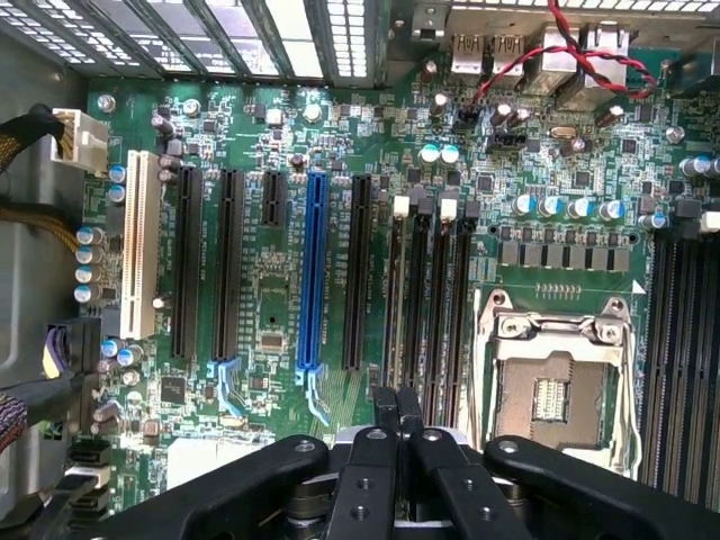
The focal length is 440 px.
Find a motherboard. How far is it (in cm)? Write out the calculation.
Position in the image: (296, 250)
Edge pixels: (75, 296), (652, 259)
Span in the image = √((652 - 75)² + (296 - 259)²) = 578 px
Actual span ≈ 27.3 cm
Depth = focal length × actual span / span in the image = 440 × 27.3 / 578 = 20.8 cm
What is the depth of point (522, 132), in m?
0.207
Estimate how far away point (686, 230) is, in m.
0.187
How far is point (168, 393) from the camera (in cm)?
21.5
